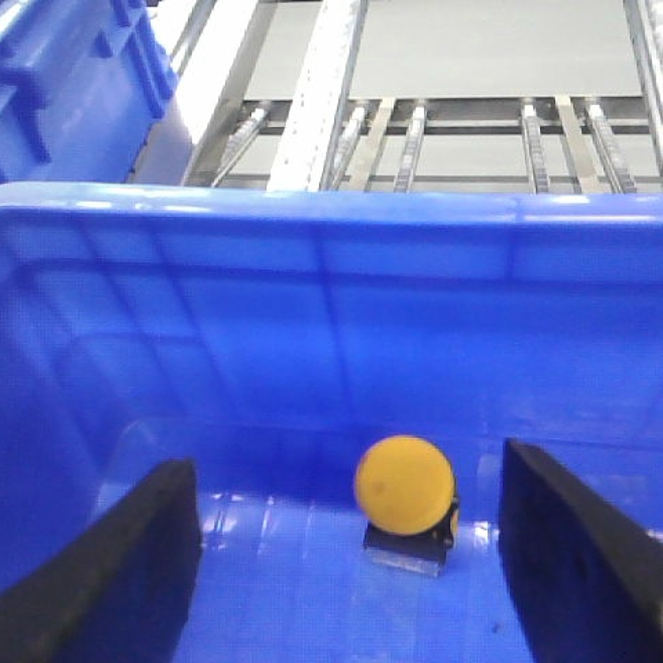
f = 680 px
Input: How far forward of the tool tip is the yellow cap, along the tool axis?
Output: 126 mm
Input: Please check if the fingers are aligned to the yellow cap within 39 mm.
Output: no
